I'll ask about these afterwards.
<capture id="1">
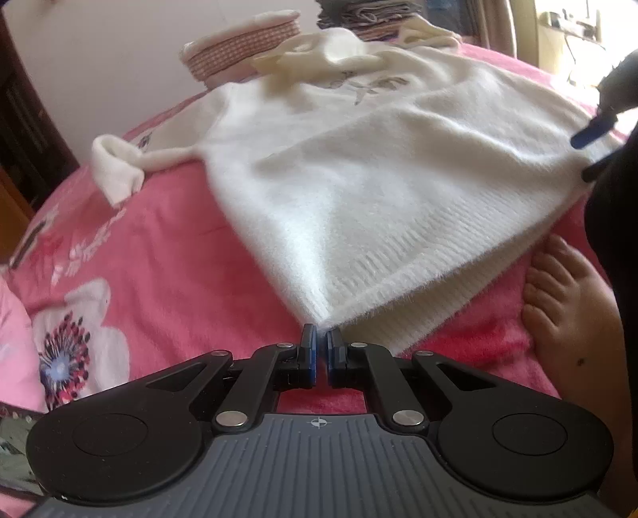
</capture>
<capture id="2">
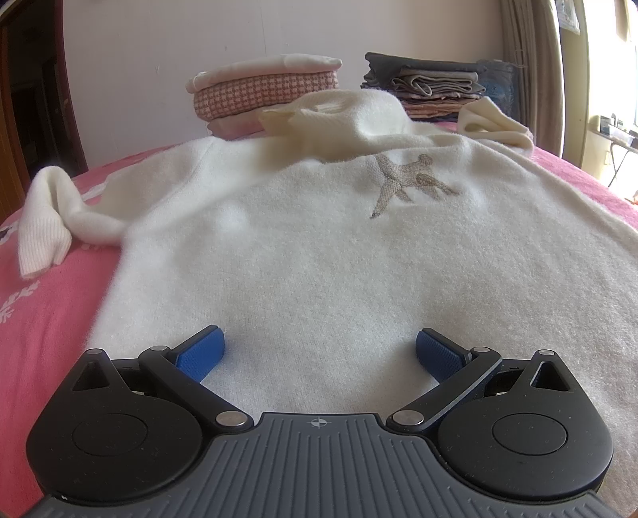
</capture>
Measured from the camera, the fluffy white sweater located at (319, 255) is 193 millimetres away.
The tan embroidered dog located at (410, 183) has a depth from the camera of 262 millimetres.
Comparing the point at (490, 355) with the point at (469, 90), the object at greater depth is the point at (469, 90).
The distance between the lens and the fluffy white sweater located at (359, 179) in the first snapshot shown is 234 millimetres.
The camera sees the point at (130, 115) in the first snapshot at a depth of 1328 millimetres.
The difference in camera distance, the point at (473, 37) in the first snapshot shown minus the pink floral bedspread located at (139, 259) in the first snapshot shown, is 909 millimetres.
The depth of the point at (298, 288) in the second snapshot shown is 169 millimetres.
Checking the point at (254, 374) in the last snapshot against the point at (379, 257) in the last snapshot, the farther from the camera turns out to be the point at (379, 257) in the last snapshot.
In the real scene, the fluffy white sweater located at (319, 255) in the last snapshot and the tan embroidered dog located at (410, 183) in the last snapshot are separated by 129 millimetres, point to point.
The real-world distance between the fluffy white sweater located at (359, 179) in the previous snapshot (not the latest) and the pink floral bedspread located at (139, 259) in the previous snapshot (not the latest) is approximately 221 millimetres.
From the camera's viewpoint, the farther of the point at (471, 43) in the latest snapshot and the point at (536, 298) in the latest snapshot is the point at (471, 43) in the latest snapshot.
